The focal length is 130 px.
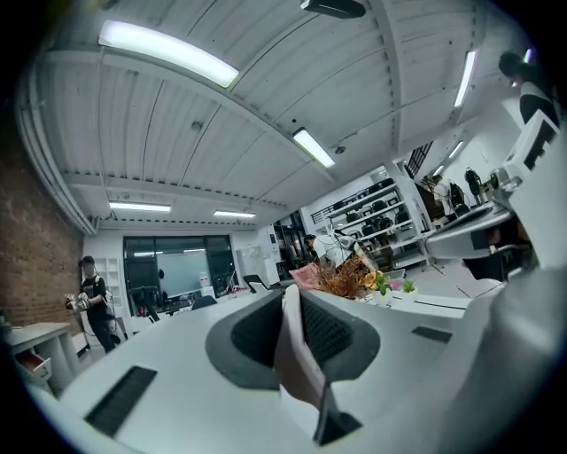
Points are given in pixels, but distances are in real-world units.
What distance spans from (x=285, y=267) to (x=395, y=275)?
3823mm

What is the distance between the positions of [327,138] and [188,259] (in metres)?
4.636

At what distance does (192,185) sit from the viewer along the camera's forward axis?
7.399 ft

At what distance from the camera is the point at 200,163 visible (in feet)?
6.103

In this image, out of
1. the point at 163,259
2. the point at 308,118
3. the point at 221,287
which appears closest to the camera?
the point at 308,118

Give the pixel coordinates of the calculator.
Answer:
(299, 360)

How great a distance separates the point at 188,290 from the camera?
10.223 ft

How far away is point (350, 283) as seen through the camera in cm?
39.2

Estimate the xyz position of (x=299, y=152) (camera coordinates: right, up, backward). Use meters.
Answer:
(0.227, 1.204, -2.080)

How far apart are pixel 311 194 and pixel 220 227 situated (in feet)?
10.511

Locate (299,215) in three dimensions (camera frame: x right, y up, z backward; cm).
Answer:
(52.6, 40.4, -550.6)

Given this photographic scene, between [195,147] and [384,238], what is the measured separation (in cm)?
417.2

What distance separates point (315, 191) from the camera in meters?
3.949

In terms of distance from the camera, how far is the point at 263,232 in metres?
5.163

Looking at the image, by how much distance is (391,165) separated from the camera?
269.0cm

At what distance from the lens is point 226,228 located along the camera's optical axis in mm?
4432

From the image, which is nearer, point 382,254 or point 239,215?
point 382,254

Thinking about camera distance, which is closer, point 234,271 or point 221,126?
point 221,126
